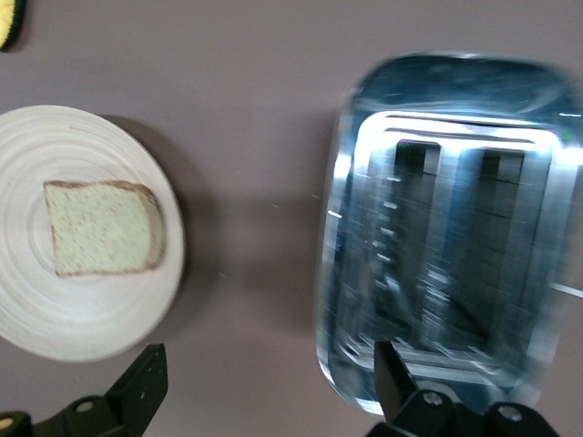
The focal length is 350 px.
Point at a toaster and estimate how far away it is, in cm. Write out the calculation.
Pixel: (455, 227)
Edge pixels: (324, 222), (562, 251)
Size in the image = sqrt((562 - 324)^2 + (251 - 222)^2) = 240 px
Real size: about 15.6 cm
Distance = focal length * real size / size in the image = 350 * 15.6 / 240 = 22.8 cm
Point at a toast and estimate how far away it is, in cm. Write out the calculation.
Pixel: (104, 227)
Edge pixels: (103, 181), (106, 274)
Size in the image = sqrt((106 - 103)^2 + (274 - 181)^2) = 93 px
Real size: about 11.1 cm
Distance = focal length * real size / size in the image = 350 * 11.1 / 93 = 41.8 cm
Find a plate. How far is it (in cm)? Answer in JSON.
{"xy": [81, 319], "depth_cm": 44.2}
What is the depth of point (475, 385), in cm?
23.7
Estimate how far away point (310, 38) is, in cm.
38.9
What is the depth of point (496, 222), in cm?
25.5
